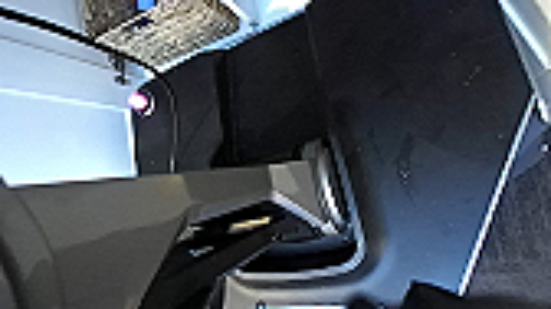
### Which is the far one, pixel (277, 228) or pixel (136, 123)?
pixel (136, 123)

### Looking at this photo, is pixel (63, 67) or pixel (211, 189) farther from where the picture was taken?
pixel (63, 67)

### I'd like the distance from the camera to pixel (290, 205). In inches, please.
11.0

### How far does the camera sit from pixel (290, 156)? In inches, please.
14.3

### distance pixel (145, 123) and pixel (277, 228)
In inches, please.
17.6

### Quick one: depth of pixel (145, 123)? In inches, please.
23.7

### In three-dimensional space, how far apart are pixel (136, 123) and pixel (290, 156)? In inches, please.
16.0

